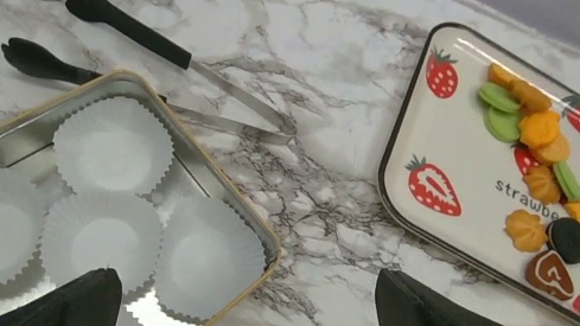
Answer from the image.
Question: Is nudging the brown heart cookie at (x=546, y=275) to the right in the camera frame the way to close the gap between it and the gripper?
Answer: No

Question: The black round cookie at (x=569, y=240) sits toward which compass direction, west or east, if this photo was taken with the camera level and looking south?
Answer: West

